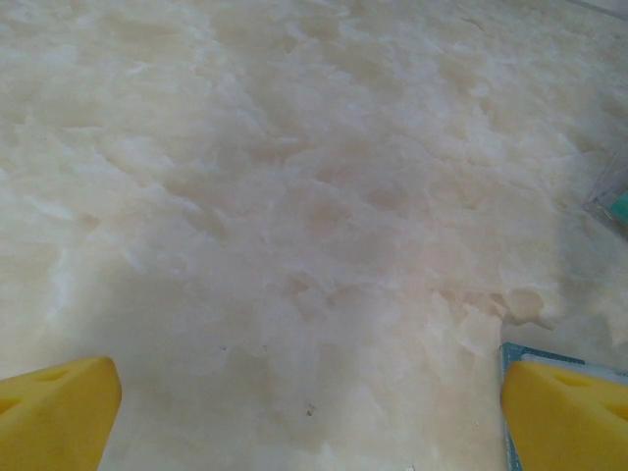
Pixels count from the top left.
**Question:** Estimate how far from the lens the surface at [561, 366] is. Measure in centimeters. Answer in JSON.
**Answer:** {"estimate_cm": 23.2}

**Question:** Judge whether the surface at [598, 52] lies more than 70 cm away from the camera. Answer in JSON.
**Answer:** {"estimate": false}

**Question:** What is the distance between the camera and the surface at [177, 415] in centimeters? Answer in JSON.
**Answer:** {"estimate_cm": 18.0}

